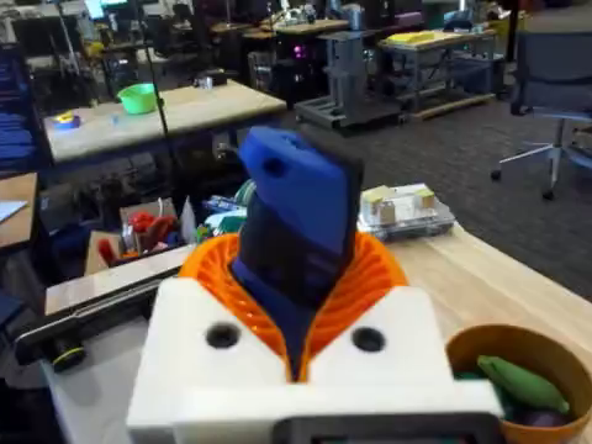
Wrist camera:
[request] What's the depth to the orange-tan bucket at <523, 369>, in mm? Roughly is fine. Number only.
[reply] 515
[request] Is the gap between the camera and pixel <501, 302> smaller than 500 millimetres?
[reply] No
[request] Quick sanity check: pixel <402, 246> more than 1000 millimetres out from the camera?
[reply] No
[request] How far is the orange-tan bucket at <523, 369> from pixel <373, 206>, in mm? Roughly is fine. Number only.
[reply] 437
